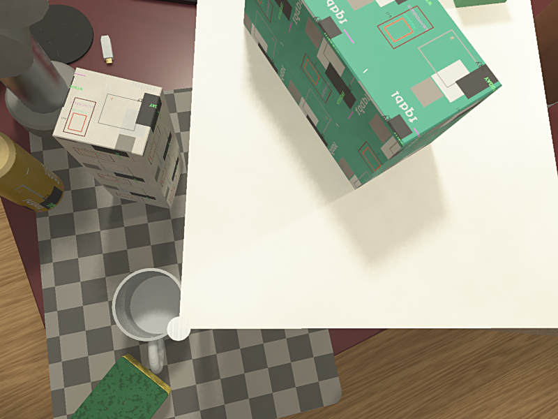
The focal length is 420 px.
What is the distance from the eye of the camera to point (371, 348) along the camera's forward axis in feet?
4.080

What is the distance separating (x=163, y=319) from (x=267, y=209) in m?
0.314

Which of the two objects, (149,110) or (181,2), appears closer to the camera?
(149,110)

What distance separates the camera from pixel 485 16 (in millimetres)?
305

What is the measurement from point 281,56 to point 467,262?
6.69 inches

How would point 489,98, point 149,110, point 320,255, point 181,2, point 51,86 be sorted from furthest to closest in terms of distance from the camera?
point 181,2 > point 51,86 > point 149,110 > point 489,98 > point 320,255

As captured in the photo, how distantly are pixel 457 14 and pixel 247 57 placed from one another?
158 mm

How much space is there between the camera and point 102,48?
574mm

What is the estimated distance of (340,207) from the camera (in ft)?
0.845

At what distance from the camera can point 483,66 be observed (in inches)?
8.06

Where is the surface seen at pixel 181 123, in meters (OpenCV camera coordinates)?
(-0.133, -0.116, 0.567)

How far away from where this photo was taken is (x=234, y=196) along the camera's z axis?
0.251 meters

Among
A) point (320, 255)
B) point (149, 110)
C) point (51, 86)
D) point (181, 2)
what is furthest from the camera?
point (181, 2)

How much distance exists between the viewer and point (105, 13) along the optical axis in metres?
0.594

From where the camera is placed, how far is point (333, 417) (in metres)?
1.187

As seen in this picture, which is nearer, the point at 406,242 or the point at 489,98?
the point at 406,242

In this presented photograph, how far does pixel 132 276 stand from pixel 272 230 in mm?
256

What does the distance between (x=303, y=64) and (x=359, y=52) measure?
44 millimetres

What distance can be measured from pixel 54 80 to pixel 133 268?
9.29 inches

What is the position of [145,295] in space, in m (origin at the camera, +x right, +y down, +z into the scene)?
(-0.162, 0.103, 0.508)

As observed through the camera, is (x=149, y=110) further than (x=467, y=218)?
Yes

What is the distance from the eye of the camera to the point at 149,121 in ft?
1.172

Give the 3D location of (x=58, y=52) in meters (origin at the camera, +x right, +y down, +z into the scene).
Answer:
(-0.299, -0.213, 0.568)
